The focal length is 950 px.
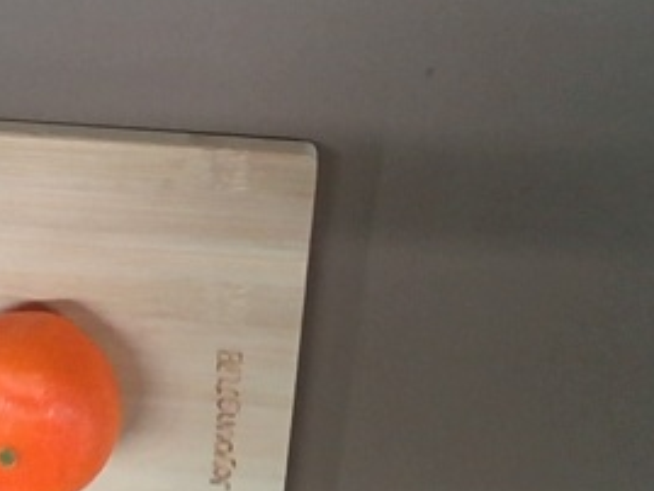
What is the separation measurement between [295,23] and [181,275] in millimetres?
104

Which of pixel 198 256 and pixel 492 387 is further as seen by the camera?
pixel 492 387

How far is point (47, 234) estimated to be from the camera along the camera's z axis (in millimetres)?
350

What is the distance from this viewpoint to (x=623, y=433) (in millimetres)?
414

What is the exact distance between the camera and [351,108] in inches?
13.68

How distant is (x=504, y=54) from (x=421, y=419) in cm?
15.5

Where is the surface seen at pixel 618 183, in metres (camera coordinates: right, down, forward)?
(0.104, -0.023, 0.366)

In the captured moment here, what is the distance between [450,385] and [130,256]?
14.2cm

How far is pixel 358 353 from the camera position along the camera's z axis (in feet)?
1.290

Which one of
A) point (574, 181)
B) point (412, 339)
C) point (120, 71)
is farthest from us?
point (412, 339)

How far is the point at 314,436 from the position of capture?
410 millimetres

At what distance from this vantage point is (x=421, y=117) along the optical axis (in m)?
0.351

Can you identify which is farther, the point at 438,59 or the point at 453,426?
the point at 453,426

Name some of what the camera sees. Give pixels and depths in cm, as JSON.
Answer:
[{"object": "orange", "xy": [18, 407], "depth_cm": 31.9}]

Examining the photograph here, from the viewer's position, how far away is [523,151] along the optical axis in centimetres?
35.9

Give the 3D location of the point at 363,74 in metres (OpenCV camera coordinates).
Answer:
(0.012, -0.061, 0.342)

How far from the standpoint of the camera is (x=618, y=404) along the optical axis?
0.408m

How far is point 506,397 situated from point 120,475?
0.165 m
